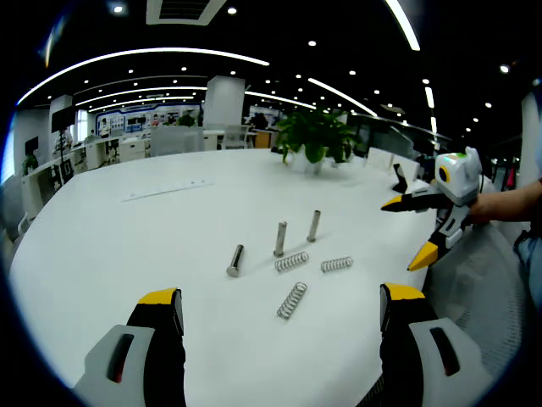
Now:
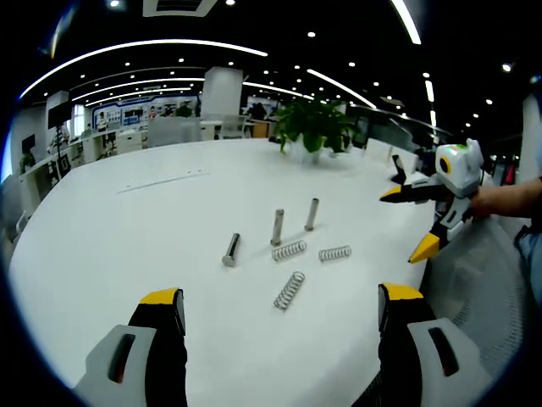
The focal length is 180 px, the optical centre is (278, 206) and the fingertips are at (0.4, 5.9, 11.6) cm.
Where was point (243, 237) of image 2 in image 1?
[246, 248]
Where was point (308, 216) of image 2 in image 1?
[310, 228]
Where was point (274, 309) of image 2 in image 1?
[277, 318]
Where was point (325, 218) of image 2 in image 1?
[327, 228]
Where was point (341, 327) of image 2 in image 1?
[343, 335]
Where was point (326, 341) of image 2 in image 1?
[328, 349]
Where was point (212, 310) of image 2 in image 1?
[216, 318]
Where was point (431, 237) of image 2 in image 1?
[430, 246]
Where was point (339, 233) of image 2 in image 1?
[340, 243]
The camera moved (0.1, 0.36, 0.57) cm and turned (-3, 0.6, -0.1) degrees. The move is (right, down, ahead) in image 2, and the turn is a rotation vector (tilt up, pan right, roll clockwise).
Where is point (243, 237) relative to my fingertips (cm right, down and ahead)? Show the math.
Match in image 1: (246, 248)
Lens distortion: small
Corrected for the turn = (246, 248) rotated by (3, -0.6, 0.1) degrees = (244, 238)
Disparity in x = 244 - 243 = 1 px, too small to triangulate
Estimated depth ~ 28.1 cm
Right of the camera ~ -5.6 cm
Down from the camera ~ 5.0 cm
Offset = (right, down, depth) - fingertips = (-5.6, 5.0, 28.1) - (0.4, 5.9, 11.6) = (-6.0, -0.9, 16.5) cm
Between the fingers? no
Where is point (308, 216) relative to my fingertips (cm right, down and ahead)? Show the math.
Match in image 1: (310, 228)
Lens distortion: small
Corrected for the turn = (310, 228) rotated by (3, -0.6, 0.1) degrees = (308, 219)
Disparity in y = 219 - 216 = 3 px, too small to triangulate
Estimated depth ~ 31.1 cm
Right of the camera = (x - centre x) * depth / focal length = (308 - 278) * 31.1 / 180 = 5.2 cm
Down from the camera = (y - centre y) * depth / focal length = (216 - 206) * 31.1 / 180 = 1.7 cm
Offset = (right, down, depth) - fingertips = (5.2, 1.7, 31.1) - (0.4, 5.9, 11.6) = (4.8, -4.2, 19.5) cm
Between the fingers? no
